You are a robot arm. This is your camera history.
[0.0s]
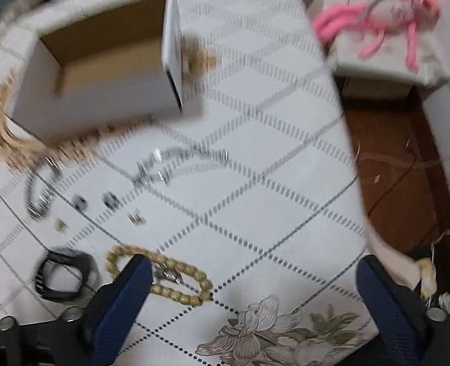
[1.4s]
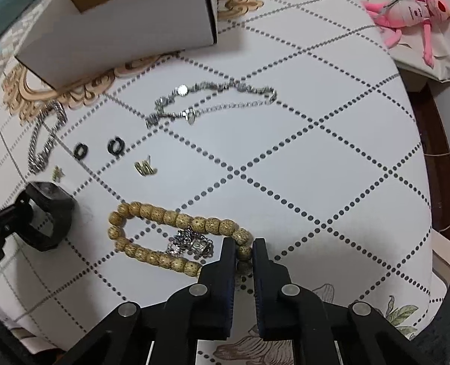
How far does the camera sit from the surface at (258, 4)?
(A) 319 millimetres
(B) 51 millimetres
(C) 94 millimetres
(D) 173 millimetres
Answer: (D)
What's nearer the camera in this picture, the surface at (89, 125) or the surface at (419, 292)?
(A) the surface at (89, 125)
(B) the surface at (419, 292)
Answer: (B)
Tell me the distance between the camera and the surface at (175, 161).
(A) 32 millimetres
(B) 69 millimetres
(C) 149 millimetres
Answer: (C)
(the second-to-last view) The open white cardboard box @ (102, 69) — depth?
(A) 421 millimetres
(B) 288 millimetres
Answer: (B)
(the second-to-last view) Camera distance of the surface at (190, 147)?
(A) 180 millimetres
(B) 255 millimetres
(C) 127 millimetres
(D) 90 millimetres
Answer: (B)
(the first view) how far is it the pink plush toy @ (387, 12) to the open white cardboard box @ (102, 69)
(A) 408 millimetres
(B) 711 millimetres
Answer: (B)
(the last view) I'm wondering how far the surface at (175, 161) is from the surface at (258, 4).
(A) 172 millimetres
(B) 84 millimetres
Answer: (A)
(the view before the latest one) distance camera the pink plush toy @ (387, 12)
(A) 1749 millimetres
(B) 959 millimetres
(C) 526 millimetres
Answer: (C)
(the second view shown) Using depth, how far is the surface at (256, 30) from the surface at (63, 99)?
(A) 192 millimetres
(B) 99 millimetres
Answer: (A)
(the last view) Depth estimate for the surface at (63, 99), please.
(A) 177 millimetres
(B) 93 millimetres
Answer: (A)
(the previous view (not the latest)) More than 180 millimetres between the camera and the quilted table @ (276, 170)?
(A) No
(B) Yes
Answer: (B)
